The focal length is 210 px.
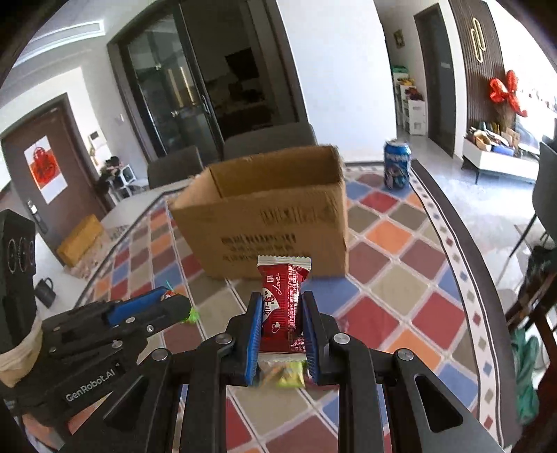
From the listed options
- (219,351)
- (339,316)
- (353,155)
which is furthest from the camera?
(353,155)

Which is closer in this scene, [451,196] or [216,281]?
[216,281]

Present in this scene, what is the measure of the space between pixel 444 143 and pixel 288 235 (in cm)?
322.8

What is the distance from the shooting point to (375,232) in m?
0.353

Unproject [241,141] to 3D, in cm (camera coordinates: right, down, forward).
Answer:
(-15.3, -37.9, 75.9)

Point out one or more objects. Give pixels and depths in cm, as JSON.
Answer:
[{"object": "red snack packet", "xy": [283, 307], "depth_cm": 11.0}, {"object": "blue drink can", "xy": [397, 164], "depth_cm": 38.6}]

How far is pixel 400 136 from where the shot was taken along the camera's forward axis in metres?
2.698

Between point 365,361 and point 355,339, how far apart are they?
0.012 meters

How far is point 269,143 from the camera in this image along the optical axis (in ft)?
2.423

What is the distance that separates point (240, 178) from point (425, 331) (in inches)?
14.82

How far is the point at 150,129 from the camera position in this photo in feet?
5.104

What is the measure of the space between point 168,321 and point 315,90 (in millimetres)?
1430

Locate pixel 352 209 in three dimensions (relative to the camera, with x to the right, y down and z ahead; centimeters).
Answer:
(14.4, -6.1, 41.6)

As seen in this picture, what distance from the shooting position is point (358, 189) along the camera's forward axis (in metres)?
0.466

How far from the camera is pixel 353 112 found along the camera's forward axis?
1158 millimetres

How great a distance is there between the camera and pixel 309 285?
30.7 cm

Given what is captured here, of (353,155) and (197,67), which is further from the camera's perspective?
(197,67)

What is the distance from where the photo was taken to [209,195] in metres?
0.367
